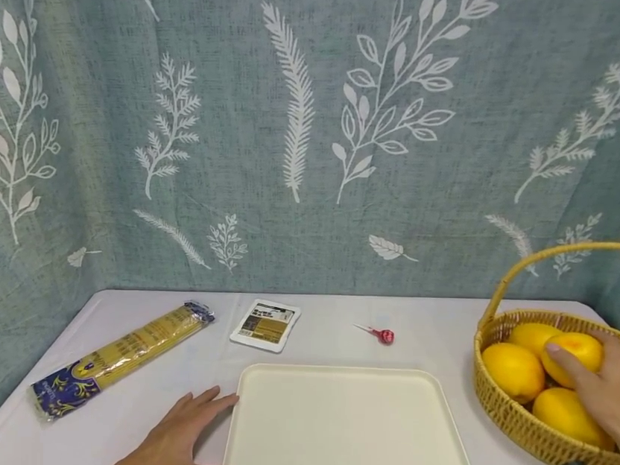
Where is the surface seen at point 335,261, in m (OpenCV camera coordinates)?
(0.047, 0.062, 0.713)

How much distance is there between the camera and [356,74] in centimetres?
52.3

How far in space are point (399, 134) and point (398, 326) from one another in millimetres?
378

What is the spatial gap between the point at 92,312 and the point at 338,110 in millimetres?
612

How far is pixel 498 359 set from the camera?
21.45 inches

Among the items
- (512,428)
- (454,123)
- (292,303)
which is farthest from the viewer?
(292,303)

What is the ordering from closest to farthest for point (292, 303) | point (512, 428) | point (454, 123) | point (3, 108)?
point (3, 108)
point (512, 428)
point (454, 123)
point (292, 303)

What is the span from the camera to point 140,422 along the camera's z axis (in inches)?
19.69

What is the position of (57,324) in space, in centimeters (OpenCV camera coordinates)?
(-45.7, 18.6, 62.8)

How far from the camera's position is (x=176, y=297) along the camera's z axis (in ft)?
2.43

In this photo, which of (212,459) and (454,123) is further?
(454,123)

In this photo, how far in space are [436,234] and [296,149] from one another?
0.31m

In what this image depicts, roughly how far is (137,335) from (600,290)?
0.86 m

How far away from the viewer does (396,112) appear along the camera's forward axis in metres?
0.56

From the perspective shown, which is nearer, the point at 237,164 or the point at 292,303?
the point at 237,164

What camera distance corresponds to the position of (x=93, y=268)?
0.69 metres

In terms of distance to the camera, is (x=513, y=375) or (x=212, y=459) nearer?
(x=212, y=459)

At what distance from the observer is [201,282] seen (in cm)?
74.0

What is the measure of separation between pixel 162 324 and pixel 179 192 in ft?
0.86

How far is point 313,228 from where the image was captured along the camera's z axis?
2.187 ft

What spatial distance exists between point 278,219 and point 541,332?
440 millimetres

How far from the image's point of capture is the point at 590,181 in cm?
63.4

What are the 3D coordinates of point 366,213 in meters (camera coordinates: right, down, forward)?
(0.097, -0.037, 0.656)
